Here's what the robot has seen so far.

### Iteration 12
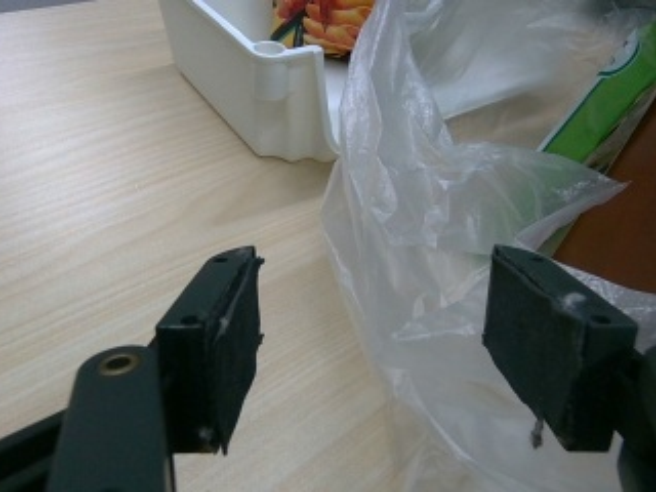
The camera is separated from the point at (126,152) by 11.3 inches.
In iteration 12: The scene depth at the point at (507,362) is 3.6 inches.

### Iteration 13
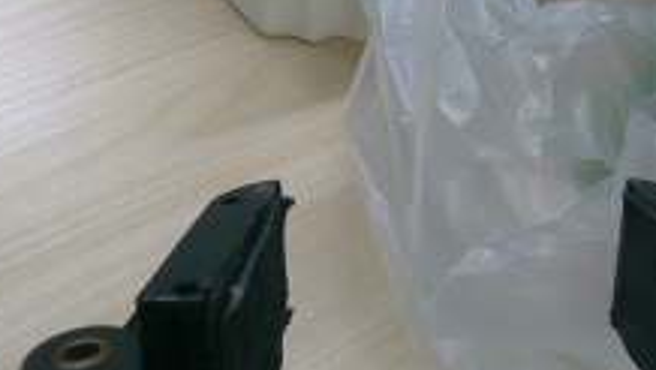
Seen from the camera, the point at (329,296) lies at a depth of 8.0 inches.
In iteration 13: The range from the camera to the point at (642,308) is 3.5 inches.

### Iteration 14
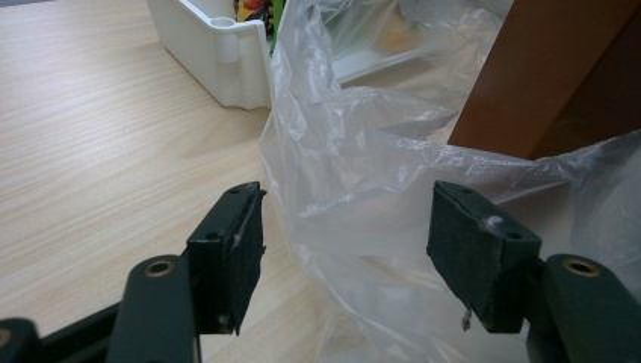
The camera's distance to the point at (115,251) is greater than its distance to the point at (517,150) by 1.9 inches.

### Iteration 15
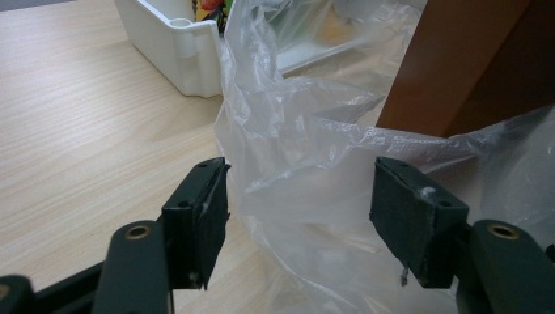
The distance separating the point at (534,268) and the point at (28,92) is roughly 14.6 inches.
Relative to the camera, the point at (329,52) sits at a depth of 12.2 inches.

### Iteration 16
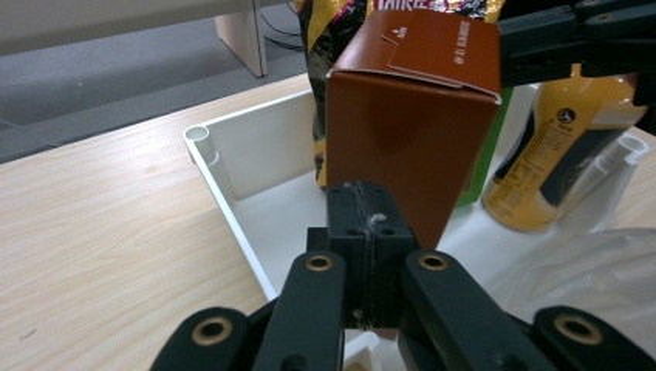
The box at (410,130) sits 4.0 inches from the camera.
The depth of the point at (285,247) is 10.6 inches.
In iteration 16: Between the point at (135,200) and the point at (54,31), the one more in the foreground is the point at (135,200).
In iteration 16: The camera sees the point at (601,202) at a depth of 10.0 inches.
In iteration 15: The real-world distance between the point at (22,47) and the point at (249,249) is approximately 14.3 inches.
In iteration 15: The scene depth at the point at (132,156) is 8.9 inches.
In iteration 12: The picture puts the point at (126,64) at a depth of 14.4 inches.
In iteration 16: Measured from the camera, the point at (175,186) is 12.5 inches away.
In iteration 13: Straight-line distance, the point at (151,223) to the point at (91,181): 1.2 inches.
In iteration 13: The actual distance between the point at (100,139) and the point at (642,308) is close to 8.2 inches.
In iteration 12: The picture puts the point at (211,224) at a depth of 9.8 inches.
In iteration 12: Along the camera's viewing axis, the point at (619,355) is 2.6 inches out.
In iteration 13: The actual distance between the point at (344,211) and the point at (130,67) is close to 4.6 inches.
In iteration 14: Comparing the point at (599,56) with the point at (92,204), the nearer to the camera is the point at (599,56).
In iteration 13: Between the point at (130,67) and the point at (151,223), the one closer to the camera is the point at (151,223).
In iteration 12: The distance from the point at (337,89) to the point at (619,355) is 13.1 inches.
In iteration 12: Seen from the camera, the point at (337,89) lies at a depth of 14.3 inches.
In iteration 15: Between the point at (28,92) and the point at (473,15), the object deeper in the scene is the point at (28,92).
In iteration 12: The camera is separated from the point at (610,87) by 6.2 inches.
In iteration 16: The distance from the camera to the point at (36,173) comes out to 12.8 inches.
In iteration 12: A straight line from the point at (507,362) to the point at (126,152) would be 10.6 inches long.
